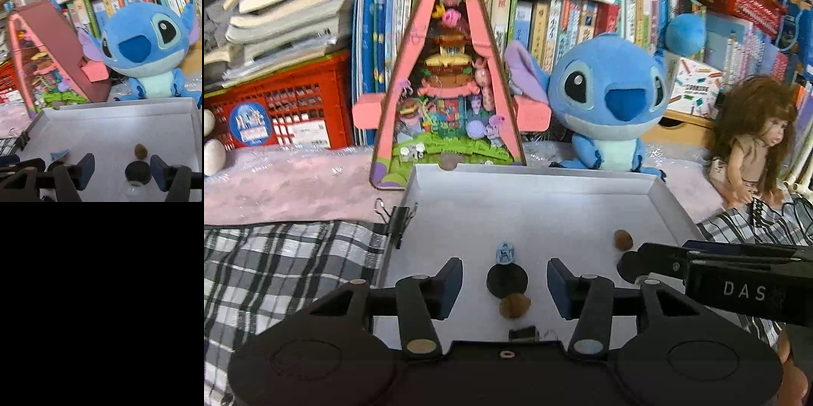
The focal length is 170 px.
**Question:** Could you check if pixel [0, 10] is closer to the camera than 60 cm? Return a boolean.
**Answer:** true

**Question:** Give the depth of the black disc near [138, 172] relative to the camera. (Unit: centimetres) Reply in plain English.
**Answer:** The depth of the black disc near [138, 172] is 19.6 cm.

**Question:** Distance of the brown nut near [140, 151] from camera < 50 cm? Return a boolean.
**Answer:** true

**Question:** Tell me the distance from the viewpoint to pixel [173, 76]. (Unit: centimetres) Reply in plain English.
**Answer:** From where the picture was taken, pixel [173, 76] is about 26.5 cm away.

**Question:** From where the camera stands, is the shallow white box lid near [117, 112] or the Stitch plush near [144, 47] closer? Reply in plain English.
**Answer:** Out of the shallow white box lid near [117, 112] and the Stitch plush near [144, 47], closest to the camera is the Stitch plush.

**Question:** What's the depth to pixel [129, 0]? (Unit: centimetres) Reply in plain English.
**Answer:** In this image, the depth of pixel [129, 0] is roughly 32.6 cm.

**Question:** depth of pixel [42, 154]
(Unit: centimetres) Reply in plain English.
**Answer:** Seen from the camera, pixel [42, 154] lies at a depth of 28.3 cm.

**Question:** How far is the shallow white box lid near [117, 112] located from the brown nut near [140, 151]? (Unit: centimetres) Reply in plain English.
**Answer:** A straight line from the shallow white box lid near [117, 112] to the brown nut near [140, 151] would be 9.5 cm long.

